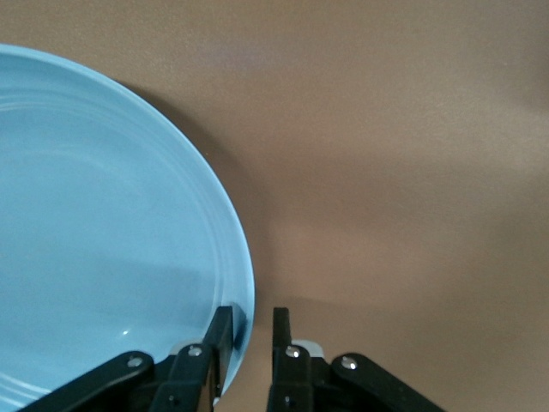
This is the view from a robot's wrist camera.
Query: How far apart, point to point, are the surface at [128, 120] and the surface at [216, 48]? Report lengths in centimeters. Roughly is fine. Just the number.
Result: 5
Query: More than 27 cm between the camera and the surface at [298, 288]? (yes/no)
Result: no
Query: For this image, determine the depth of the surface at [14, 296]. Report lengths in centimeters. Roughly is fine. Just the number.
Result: 17
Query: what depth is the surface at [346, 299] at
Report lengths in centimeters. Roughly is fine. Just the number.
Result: 17
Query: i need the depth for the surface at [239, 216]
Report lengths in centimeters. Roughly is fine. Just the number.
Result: 16
